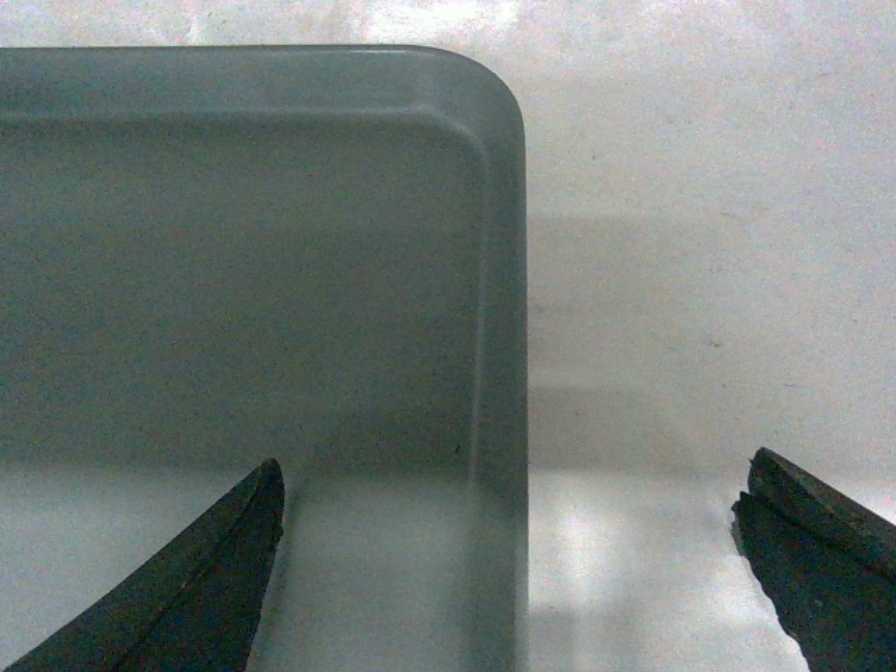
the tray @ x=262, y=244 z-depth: 14.1 cm
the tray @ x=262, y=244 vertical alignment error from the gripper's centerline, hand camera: 2.2 cm up
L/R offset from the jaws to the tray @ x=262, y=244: 5.9 cm to the left
